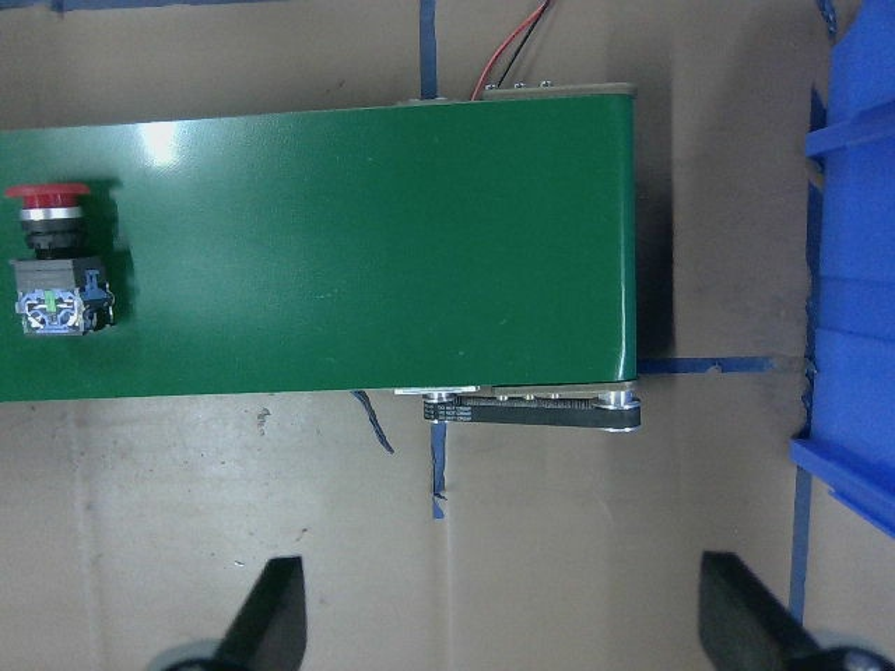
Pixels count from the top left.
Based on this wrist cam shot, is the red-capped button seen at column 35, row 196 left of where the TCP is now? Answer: yes
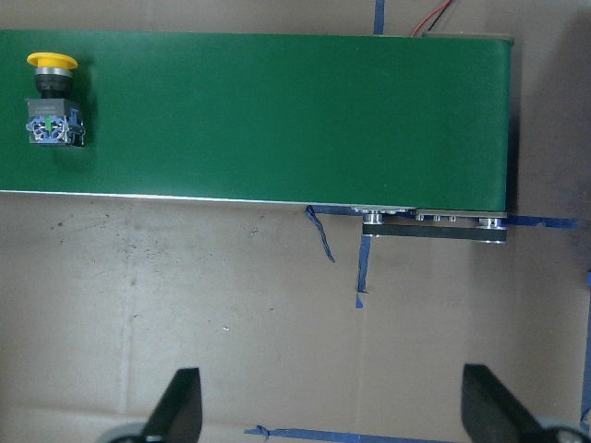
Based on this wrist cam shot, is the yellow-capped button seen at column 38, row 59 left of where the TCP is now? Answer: yes
